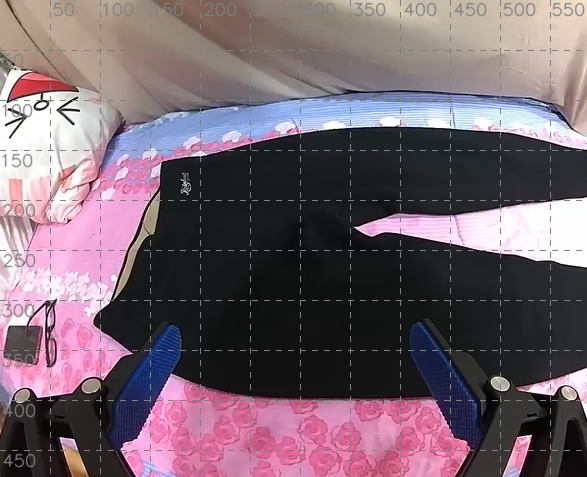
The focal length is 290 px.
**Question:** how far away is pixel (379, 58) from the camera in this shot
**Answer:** 37.4 cm.

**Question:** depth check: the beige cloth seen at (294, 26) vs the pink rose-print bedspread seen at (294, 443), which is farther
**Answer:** The beige cloth.

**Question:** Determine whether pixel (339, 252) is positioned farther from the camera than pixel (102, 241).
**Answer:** No.

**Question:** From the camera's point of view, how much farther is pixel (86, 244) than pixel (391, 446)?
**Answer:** 22.8 cm.

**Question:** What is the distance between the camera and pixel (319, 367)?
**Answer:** 27.2 cm.

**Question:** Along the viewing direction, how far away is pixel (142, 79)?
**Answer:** 47.7 cm.

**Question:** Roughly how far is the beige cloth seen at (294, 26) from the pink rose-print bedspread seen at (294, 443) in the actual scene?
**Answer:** 52.3 cm.

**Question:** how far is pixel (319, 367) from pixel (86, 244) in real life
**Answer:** 47.2 cm.

